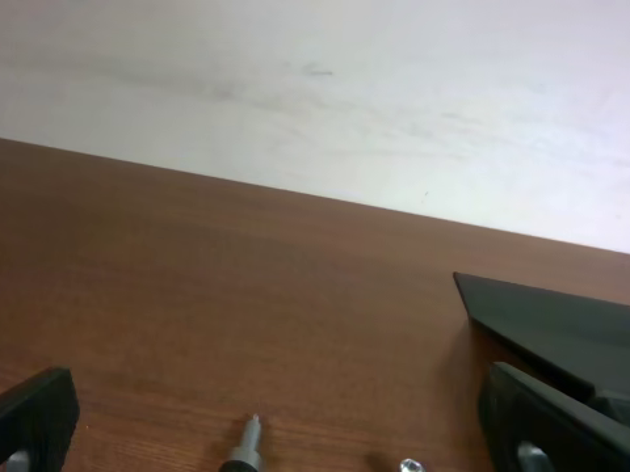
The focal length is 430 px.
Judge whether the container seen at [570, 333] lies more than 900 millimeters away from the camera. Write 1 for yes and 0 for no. 0
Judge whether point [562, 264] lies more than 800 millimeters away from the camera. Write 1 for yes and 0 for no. 0
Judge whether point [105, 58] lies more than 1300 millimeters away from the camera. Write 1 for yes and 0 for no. 0
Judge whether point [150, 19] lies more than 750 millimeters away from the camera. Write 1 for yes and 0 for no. 0
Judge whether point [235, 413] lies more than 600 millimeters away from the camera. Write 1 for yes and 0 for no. 0
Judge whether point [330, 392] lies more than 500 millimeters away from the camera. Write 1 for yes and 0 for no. 0
